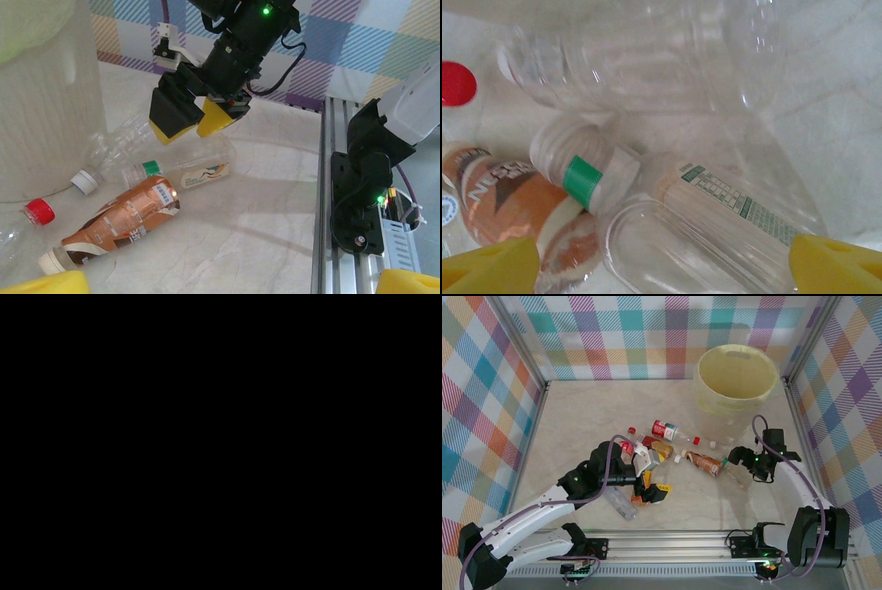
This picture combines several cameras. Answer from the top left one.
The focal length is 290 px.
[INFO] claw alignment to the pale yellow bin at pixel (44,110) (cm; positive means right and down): -20, 0
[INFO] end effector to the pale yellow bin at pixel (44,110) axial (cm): 24
